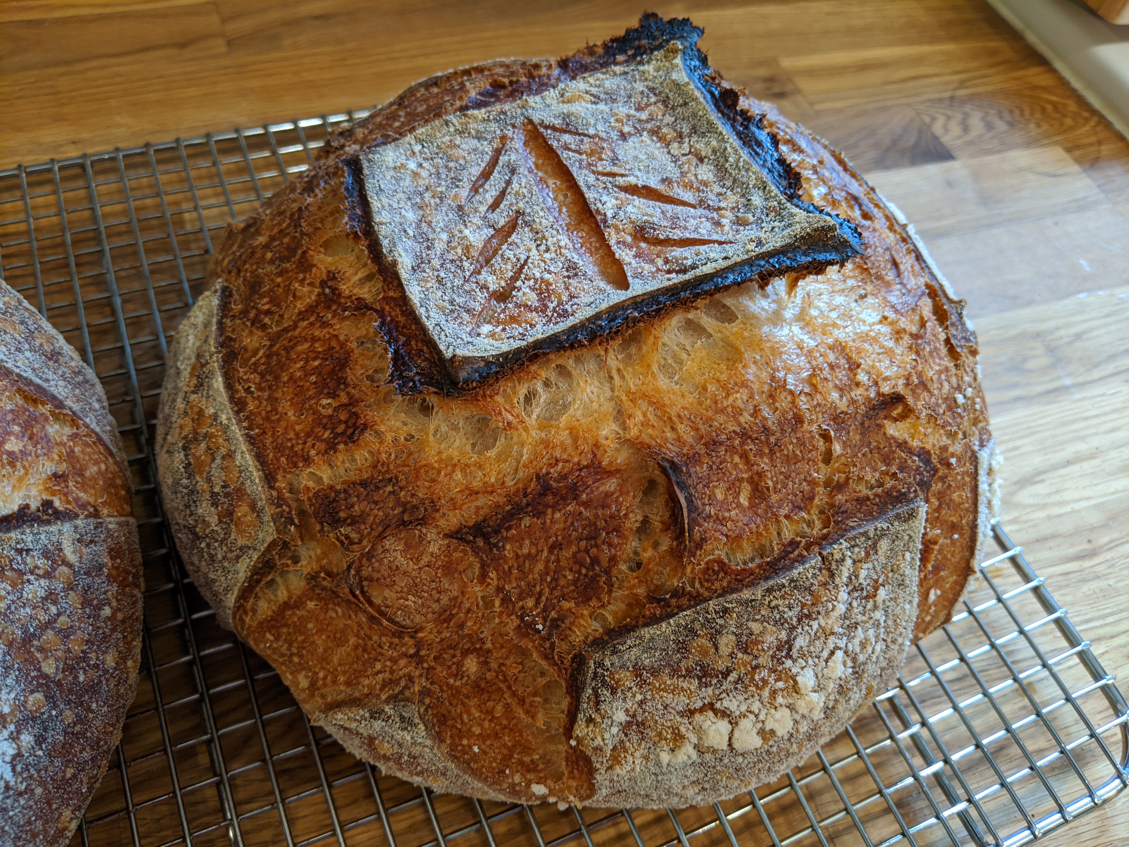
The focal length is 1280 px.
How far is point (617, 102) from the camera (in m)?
0.375
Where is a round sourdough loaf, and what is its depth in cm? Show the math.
Pixel: (576, 434)
Endpoints: (164, 405), (988, 462)
Apparent size = sqrt((988 - 164)^2 + (462 - 405)^2) = 826 px
Real size: about 22.5 cm
Depth = focal length * real size / apparent size = 1280 * 22.5 / 826 = 34.9 cm
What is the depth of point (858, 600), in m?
0.356
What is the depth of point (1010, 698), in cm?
42.0
